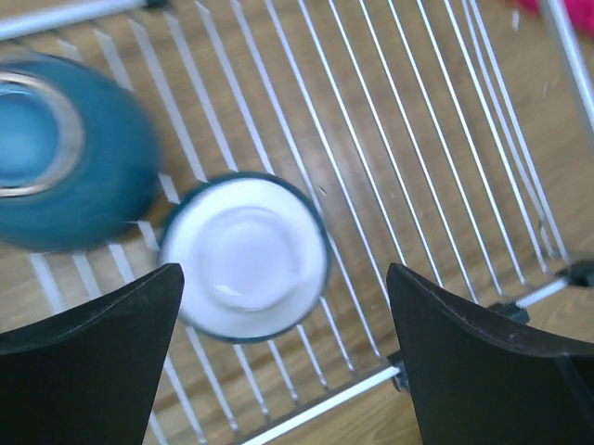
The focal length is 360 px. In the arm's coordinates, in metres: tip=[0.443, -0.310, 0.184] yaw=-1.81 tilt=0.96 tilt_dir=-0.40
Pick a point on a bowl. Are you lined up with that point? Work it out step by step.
Bowl: pixel (246, 255)
Where the gripper would land if lowered vertically: (266, 266)
Error right in the picture ≈ -0.012 m
Error up in the picture ≈ 0.006 m
Picture right, in the arm's axes = (cos(yaw), sin(yaw)) = (cos(-1.81), sin(-1.81)) = (-0.237, -0.972)
Picture up, in the arm's axes = (-sin(yaw), cos(yaw)) = (0.972, -0.237)
Move = error right · picture right + error up · picture up = -0.012 · (-0.237, -0.972) + 0.006 · (0.972, -0.237) = (0.009, 0.010) m
New position = tip + move = (0.443, -0.310) + (0.009, 0.010) = (0.452, -0.300) m
Distance to move = √(0.009² + 0.010²) = 0.013 m
Lined up (within 0.02 m)? 0.013 < 0.02, so yes
